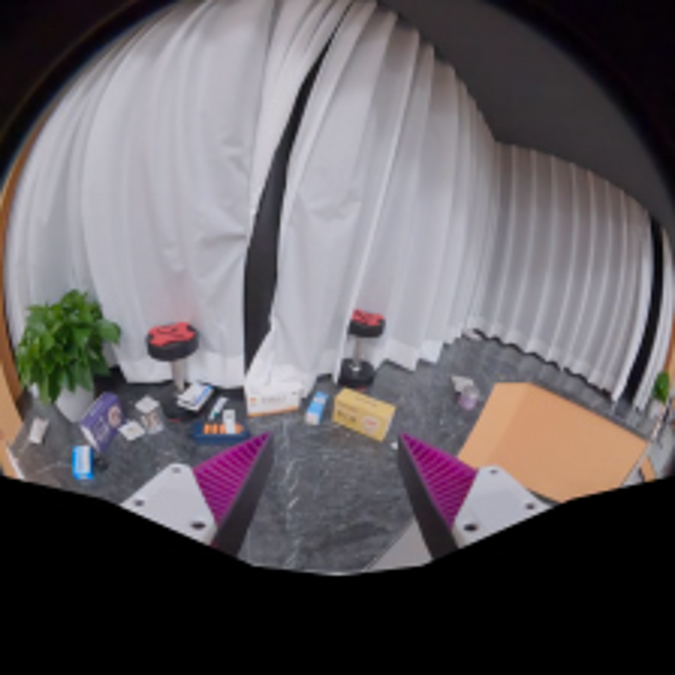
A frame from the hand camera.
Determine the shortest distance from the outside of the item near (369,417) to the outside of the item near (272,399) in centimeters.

about 11 cm

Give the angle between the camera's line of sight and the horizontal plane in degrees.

about 23°

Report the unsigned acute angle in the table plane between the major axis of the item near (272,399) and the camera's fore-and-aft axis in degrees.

about 60°

